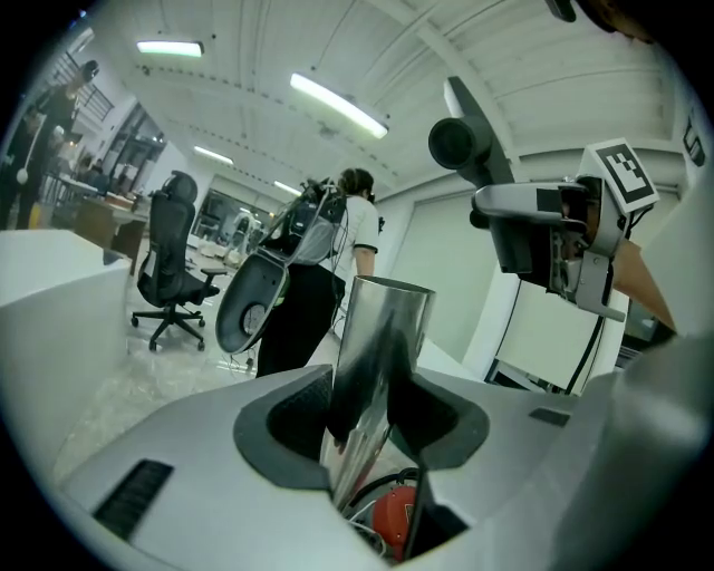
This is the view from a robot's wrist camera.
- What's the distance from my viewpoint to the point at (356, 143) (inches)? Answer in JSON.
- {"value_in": 86.3}
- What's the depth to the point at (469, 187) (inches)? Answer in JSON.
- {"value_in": 73.4}
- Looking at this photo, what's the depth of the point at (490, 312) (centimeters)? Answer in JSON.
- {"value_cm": 120.1}
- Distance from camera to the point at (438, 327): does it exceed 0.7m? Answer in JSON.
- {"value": true}
